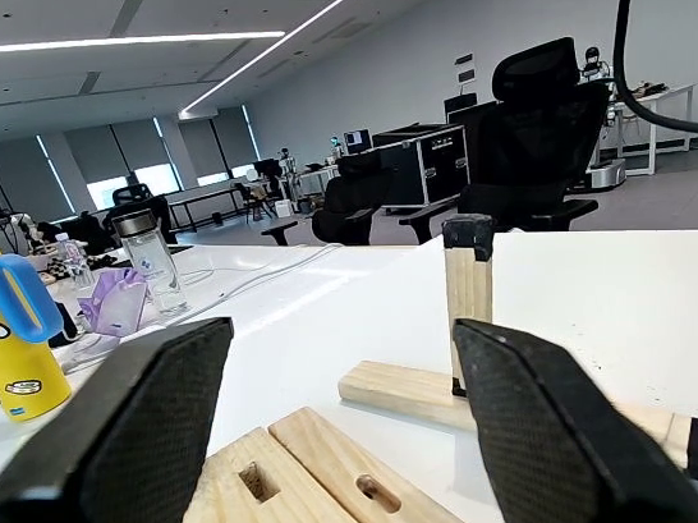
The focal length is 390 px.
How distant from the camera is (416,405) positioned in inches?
10.85

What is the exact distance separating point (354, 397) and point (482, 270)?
17.2cm

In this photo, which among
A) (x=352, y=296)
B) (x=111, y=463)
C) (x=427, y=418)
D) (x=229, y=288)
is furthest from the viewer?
(x=229, y=288)

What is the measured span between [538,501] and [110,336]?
0.722 m

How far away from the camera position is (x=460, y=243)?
19.4 centimetres

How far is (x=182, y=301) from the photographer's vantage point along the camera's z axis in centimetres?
69.1

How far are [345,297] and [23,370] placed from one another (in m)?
0.396

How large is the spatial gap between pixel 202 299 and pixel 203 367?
68.4cm

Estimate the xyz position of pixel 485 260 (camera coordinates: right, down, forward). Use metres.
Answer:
(0.067, 0.000, 0.192)

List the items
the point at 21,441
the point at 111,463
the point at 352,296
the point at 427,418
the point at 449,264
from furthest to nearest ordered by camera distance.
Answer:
the point at 352,296 > the point at 21,441 > the point at 427,418 > the point at 449,264 > the point at 111,463

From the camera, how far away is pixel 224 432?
31.3cm

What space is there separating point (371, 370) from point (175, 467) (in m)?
0.268

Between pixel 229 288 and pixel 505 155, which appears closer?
pixel 229 288

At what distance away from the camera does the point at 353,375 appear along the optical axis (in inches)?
12.78

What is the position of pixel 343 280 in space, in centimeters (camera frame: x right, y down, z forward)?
(-1.0, 3.3, 63.5)

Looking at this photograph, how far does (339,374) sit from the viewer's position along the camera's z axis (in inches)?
14.17

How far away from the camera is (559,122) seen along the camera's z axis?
4.438 ft

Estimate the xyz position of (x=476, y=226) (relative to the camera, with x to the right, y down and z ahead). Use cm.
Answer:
(6.1, -1.6, 18.9)

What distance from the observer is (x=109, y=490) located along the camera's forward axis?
5.0 cm

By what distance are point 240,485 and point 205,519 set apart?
1.02 inches

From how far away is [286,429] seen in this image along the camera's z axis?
0.875 ft

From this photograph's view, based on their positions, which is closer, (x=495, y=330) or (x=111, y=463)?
(x=111, y=463)

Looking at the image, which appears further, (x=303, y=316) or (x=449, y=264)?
(x=303, y=316)
